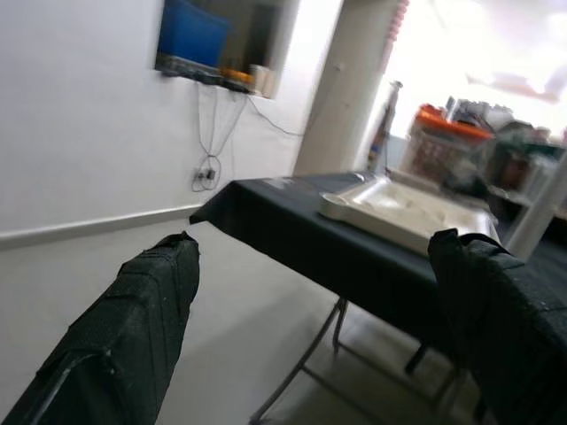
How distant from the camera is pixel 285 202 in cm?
71.6

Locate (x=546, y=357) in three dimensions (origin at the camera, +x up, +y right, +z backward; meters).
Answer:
(-0.025, 0.045, -0.061)

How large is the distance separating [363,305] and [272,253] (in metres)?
0.20

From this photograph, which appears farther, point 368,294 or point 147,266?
point 368,294

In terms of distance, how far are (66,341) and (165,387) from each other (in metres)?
0.03

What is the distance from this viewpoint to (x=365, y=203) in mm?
750

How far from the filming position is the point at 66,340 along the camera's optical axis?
0.06 m

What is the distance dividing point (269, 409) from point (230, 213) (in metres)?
0.74

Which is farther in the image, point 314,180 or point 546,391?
point 314,180

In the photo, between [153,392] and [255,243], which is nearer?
[153,392]

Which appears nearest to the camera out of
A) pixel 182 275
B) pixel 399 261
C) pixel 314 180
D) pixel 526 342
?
pixel 526 342

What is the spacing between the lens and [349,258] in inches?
24.42

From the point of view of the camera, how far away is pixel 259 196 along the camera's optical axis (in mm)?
715

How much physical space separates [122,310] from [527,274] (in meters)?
0.08

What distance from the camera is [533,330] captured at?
2.45 inches

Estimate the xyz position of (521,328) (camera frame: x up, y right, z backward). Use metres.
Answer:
(-0.022, 0.043, -0.065)

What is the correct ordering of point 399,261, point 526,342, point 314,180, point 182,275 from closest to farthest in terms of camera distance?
point 526,342, point 182,275, point 399,261, point 314,180

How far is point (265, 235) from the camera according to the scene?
2.311 ft

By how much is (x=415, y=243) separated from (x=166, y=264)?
639 millimetres

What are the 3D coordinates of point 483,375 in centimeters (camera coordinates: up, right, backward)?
(-3.6, 4.4, -7.9)

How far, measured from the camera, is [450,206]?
1023mm

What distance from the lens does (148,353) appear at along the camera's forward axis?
0.229 feet

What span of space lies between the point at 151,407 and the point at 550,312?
78 mm
